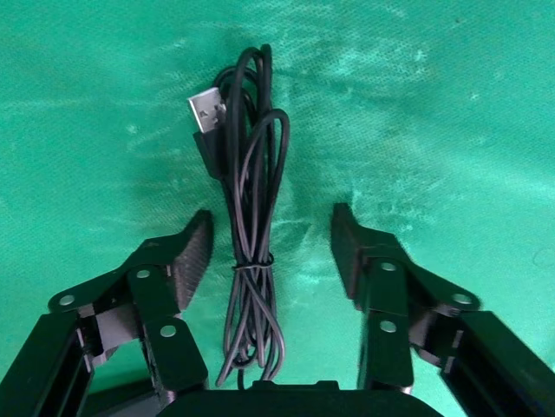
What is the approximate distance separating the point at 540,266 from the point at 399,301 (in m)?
0.137

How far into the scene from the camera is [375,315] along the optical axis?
9.8 centimetres

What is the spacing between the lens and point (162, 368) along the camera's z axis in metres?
0.079

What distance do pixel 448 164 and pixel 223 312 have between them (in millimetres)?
120

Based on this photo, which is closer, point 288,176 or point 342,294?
point 288,176

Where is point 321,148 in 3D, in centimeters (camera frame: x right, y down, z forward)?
(1.7, -2.4, 15.5)

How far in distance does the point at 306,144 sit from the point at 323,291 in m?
0.071

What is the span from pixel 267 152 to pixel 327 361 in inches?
4.64

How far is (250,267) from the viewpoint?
14.9 centimetres

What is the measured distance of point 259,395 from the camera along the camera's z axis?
70 millimetres

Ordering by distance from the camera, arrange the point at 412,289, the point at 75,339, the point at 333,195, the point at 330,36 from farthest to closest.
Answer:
the point at 333,195 > the point at 330,36 > the point at 412,289 > the point at 75,339

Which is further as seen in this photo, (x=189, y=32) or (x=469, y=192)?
(x=469, y=192)

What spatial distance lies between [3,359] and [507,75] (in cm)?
25.3

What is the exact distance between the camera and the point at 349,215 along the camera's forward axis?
15.2 centimetres

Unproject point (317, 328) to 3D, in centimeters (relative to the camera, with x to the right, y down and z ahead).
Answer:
(2.0, 6.0, 18.9)

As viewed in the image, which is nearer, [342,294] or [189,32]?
[189,32]

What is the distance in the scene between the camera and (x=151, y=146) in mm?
143

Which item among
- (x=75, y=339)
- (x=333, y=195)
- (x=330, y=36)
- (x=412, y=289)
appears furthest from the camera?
(x=333, y=195)

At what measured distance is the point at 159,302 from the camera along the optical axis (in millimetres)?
99

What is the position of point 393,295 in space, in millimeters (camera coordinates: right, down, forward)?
(32, 24, 106)

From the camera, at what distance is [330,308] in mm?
186

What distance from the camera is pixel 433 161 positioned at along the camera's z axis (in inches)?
6.51

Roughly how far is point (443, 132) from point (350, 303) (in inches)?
3.47
